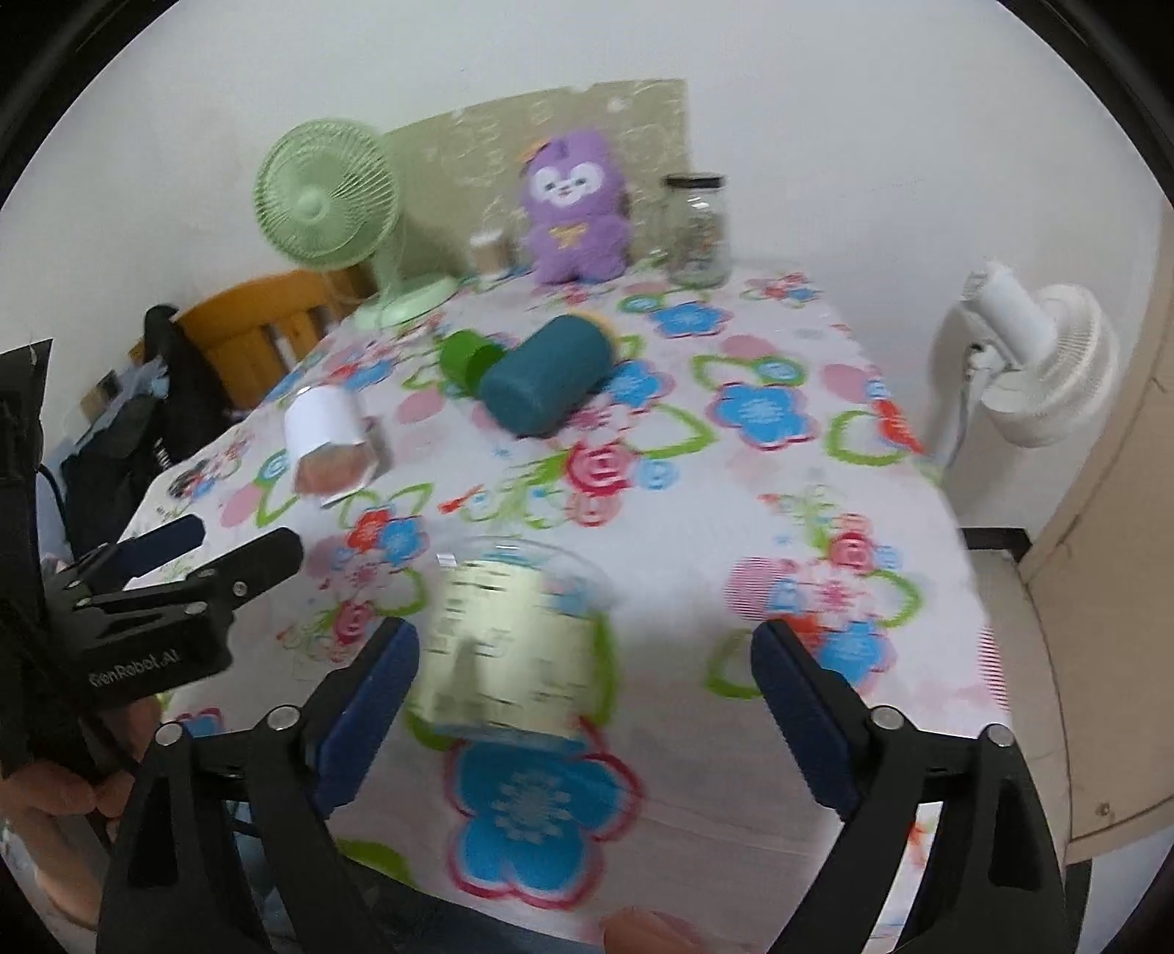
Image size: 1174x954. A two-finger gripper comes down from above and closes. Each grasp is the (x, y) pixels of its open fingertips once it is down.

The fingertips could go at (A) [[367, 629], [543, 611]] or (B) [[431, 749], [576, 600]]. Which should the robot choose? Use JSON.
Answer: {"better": "B", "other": "finger_hits_object"}

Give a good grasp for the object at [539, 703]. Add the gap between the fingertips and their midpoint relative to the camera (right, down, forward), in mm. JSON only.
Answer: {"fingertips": [[415, 714], [588, 607]], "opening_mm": 83, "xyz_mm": [-32, 64, 168]}

